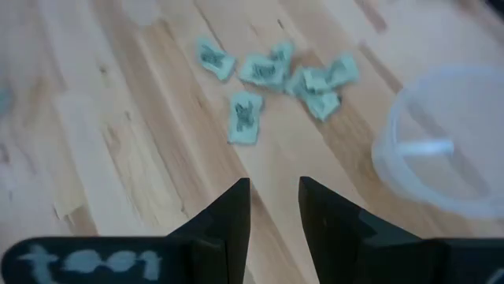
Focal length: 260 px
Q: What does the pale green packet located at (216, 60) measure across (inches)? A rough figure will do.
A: About 1 inch.
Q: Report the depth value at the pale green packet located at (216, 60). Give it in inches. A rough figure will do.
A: About 12 inches.
